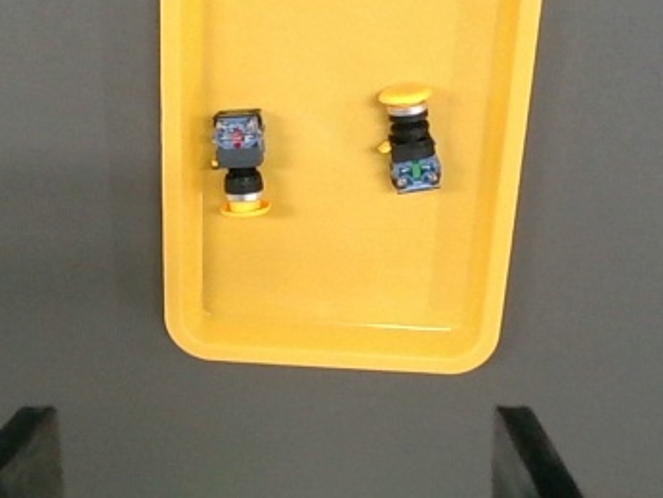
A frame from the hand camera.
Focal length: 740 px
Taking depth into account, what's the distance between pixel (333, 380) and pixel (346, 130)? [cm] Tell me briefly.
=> Straight-line distance, pixel (333, 380) to pixel (346, 130): 21.8 cm.
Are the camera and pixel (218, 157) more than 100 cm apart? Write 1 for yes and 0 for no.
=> 0
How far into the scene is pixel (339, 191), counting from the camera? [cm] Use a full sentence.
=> The camera sees pixel (339, 191) at a depth of 57.9 cm.
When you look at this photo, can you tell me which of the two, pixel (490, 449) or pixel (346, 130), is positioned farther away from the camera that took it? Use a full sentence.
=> Looking at pixel (490, 449) and pixel (346, 130), the one further back is pixel (490, 449).
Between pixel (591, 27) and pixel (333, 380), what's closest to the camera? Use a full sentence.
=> Looking at pixel (591, 27) and pixel (333, 380), the camera sits closer to pixel (591, 27).
